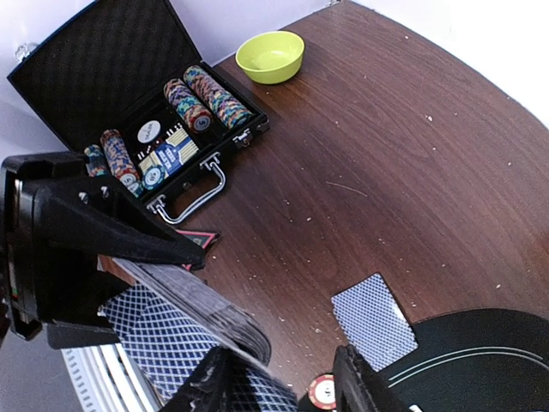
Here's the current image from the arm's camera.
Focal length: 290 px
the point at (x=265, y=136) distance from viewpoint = 16.4 inches
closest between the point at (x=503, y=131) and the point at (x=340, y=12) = the point at (x=503, y=131)
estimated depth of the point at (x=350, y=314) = 11.5 inches
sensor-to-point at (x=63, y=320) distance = 4.2 inches
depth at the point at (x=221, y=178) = 15.1 inches
